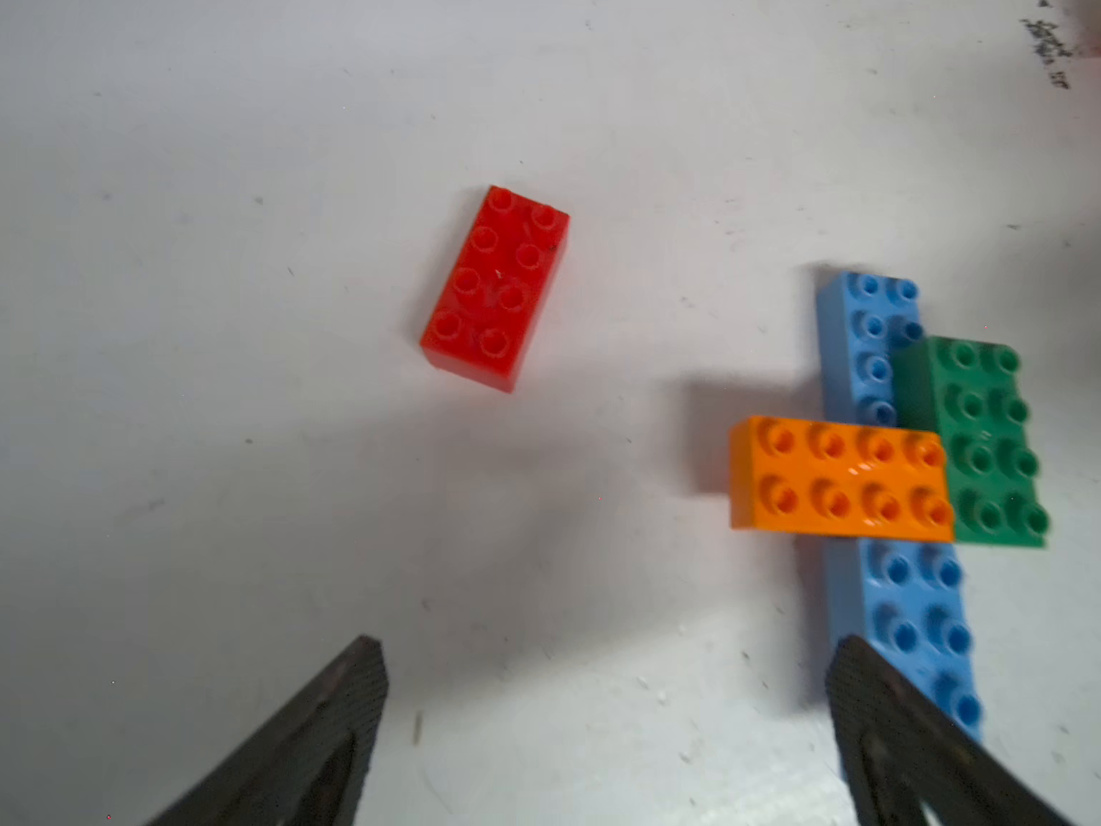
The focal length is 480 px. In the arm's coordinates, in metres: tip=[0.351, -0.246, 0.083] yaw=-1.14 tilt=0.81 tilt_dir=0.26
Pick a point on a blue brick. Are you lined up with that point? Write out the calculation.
Blue brick: pixel (869, 312)
Spot straight below the gripper: (570, 619)
Gap right in the picture ≈ 0.109 m
Gap up in the picture ≈ 0.100 m
Picture right, in the arm's axes = (cos(yaw), sin(yaw)) = (cos(-1.14), sin(-1.14)) = (0.418, -0.909)
Picture up, in the arm's axes = (-sin(yaw), cos(yaw)) = (0.909, 0.418)
Move = gap right × picture right + gap up × picture up = 0.109 × (0.418, -0.909) + 0.100 × (0.909, 0.418) = (0.136, -0.057) m
Target = tip + move = (0.351, -0.246) + (0.136, -0.057) = (0.487, -0.303) m
Distance to move = √(0.136² + (-0.057)²) = 0.147 m
Lined up (within 0.02 m)? 0.147 ≥ 0.02, so no
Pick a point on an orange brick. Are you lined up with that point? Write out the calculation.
Orange brick: pixel (821, 476)
Spot straight below the gripper: (570, 619)
Gap right in the picture ≈ 0.072 m
Gap up in the picture ≈ 0.040 m
Picture right, in the arm's axes = (cos(yaw), sin(yaw)) = (cos(-1.14), sin(-1.14)) = (0.418, -0.909)
Picture up, in the arm's axes = (-sin(yaw), cos(yaw)) = (0.909, 0.418)
Move = gap right × picture right + gap up × picture up = 0.072 × (0.418, -0.909) + 0.040 × (0.909, 0.418) = (0.066, -0.049) m
Target = tip + move = (0.351, -0.246) + (0.066, -0.049) = (0.417, -0.295) m
Distance to move = √(0.066² + (-0.049)²) = 0.082 m
Lined up (within 0.02 m)? 0.082 ≥ 0.02, so no
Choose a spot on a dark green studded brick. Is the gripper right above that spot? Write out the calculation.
Dark green studded brick: pixel (955, 378)
Spot straight below the gripper: (570, 619)
Gap right in the picture ≈ 0.125 m
Gap up in the picture ≈ 0.071 m
Picture right, in the arm's axes = (cos(yaw), sin(yaw)) = (cos(-1.14), sin(-1.14)) = (0.418, -0.909)
Picture up, in the arm's axes = (-sin(yaw), cos(yaw)) = (0.909, 0.418)
Move = gap right × picture right + gap up × picture up = 0.125 × (0.418, -0.909) + 0.071 × (0.909, 0.418) = (0.117, -0.084) m
Target = tip + move = (0.351, -0.246) + (0.117, -0.084) = (0.468, -0.330) m
Distance to move = √(0.117² + (-0.084)²) = 0.144 m
Lined up (within 0.02 m)? 0.144 ≥ 0.02, so no
